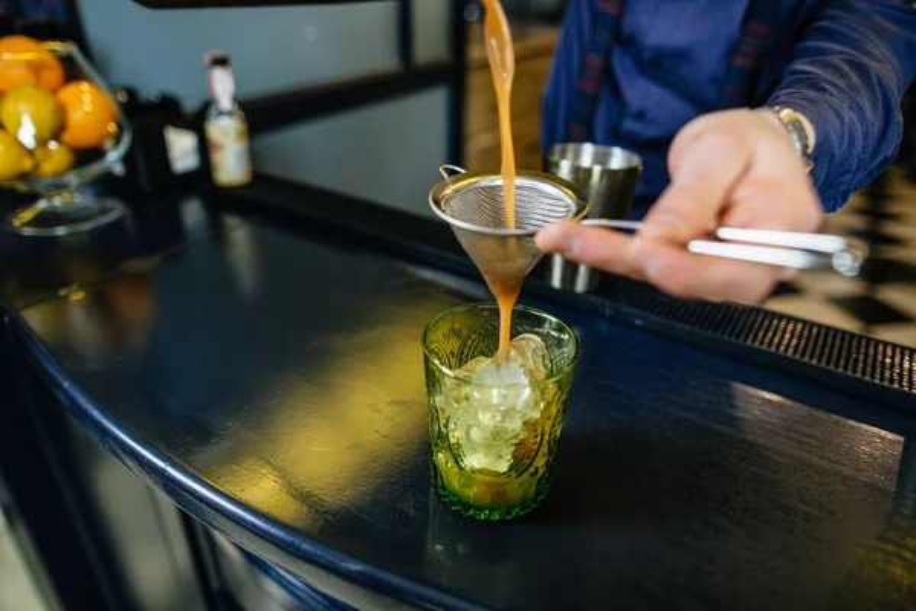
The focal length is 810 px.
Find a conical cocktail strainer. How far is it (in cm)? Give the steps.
Position in the image: (570, 202)
Edges: (432, 208), (863, 257)
Apparent size = √((863 - 432)² + (257 - 208)²) = 434 px
Real size ≈ 22.3 cm
Depth = focal length × real size / apparent size = 810 × 22.3 / 434 = 41.6 cm
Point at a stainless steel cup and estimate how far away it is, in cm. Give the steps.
Position in the image: (600, 191)
Edges: (571, 289), (603, 147)
Apparent size = √((603 - 571)² + (289 - 147)²) = 146 px
Real size ≈ 10.2 cm
Depth = focal length × real size / apparent size = 810 × 10.2 / 146 = 56.6 cm
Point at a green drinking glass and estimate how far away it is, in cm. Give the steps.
Position in the image: (495, 408)
Edges: (489, 518), (495, 304)
Apparent size = √((495 - 489)² + (518 - 304)²) = 214 px
Real size ≈ 10.5 cm
Depth = focal length × real size / apparent size = 810 × 10.5 / 214 = 39.7 cm
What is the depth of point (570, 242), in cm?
35.4
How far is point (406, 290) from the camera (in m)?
0.620
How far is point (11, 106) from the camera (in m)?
0.644
